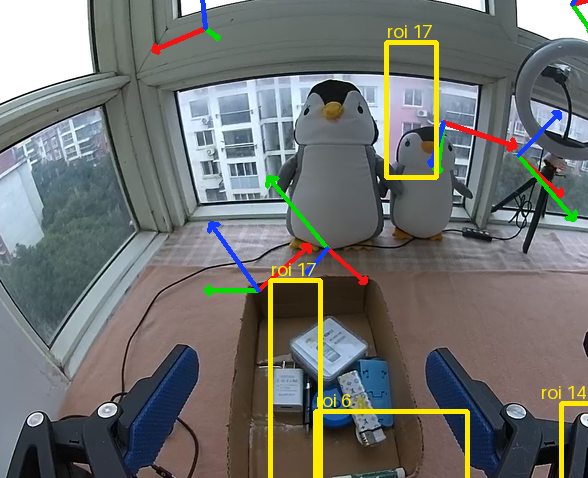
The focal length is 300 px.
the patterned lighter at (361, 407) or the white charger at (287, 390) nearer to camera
The patterned lighter.
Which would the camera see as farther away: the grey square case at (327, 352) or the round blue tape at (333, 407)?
The grey square case.
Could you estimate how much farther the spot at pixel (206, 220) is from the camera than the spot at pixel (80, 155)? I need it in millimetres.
About 243 mm.
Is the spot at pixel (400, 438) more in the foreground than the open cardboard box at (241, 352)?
Yes.
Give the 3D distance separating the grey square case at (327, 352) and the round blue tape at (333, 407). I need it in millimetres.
About 64 mm.
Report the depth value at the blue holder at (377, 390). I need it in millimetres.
About 276 mm.
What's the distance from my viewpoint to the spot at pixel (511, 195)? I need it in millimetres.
About 519 mm.
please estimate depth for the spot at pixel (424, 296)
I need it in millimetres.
About 421 mm.
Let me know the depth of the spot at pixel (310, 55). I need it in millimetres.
About 436 mm.
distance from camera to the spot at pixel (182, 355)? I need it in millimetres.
About 94 mm.
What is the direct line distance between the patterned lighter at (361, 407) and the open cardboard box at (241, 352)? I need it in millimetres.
About 142 mm.
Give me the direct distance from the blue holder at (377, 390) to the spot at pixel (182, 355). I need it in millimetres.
About 253 mm.
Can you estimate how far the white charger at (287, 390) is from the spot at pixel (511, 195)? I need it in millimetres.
About 601 mm.
